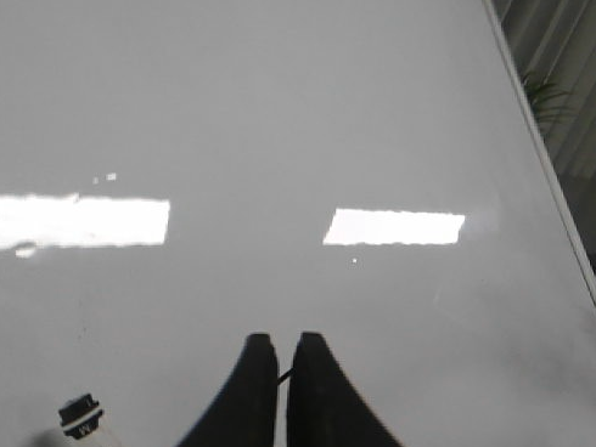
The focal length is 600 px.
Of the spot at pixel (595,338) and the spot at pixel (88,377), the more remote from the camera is the spot at pixel (595,338).
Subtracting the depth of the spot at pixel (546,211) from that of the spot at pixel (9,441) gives -36.3 cm.
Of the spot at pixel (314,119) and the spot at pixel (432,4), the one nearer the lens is the spot at pixel (314,119).
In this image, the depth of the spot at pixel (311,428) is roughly 8.2 cm.
